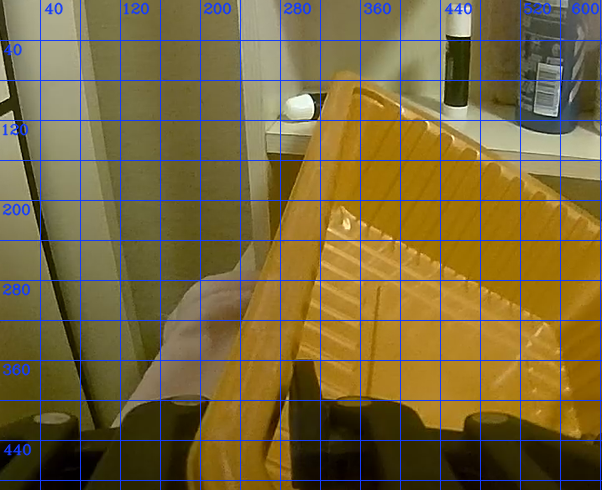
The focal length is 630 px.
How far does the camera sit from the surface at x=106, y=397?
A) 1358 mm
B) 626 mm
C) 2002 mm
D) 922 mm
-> B
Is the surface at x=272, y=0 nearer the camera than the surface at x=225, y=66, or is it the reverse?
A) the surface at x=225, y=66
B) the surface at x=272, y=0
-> B
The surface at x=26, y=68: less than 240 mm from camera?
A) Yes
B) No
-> B
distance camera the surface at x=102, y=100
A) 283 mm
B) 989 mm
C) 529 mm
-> C
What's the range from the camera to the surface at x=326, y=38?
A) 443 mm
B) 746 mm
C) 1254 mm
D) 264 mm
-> A
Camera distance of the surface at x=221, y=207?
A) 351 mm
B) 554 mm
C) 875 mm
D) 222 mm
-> B
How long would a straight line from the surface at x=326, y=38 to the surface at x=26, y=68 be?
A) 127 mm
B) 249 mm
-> B
